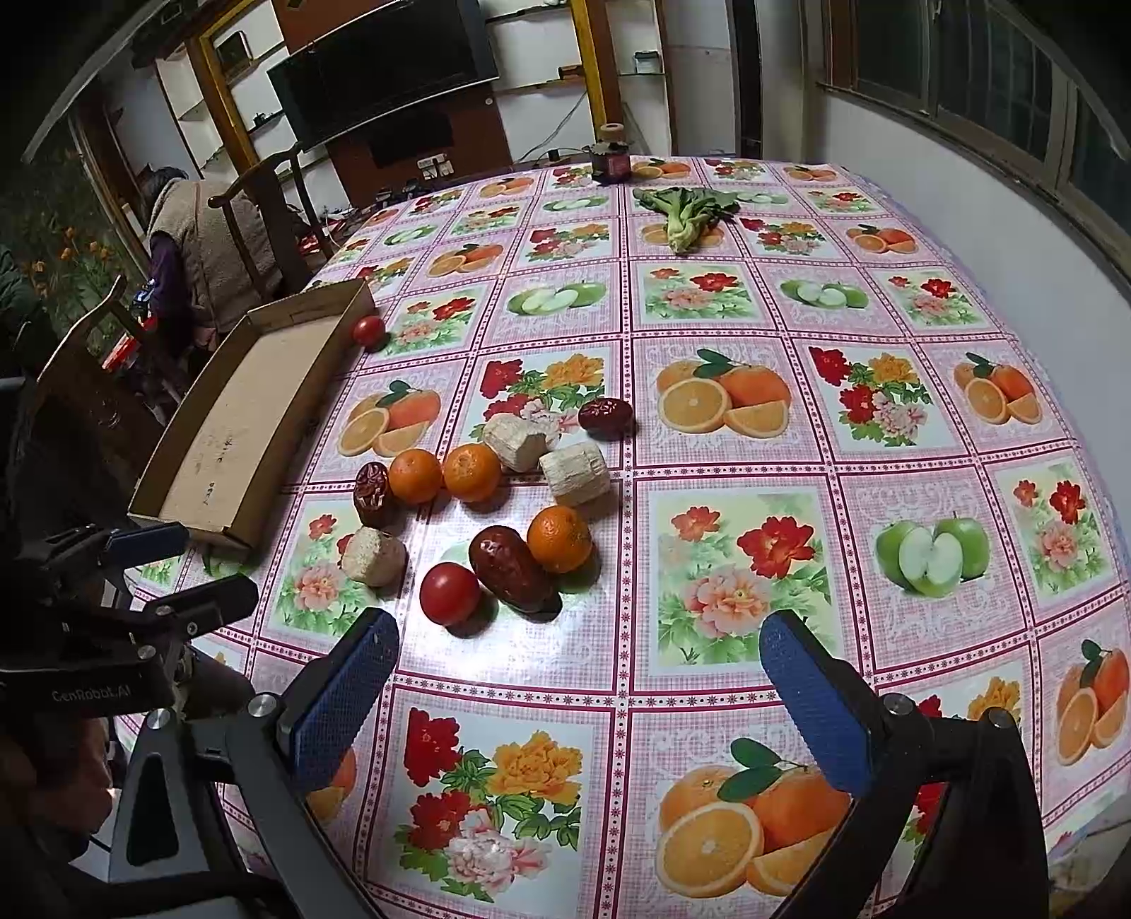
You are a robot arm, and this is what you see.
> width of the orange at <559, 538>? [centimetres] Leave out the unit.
3.1
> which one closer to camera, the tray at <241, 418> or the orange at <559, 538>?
orange
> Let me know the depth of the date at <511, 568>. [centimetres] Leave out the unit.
20.4
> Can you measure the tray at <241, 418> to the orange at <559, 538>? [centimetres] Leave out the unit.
37.9
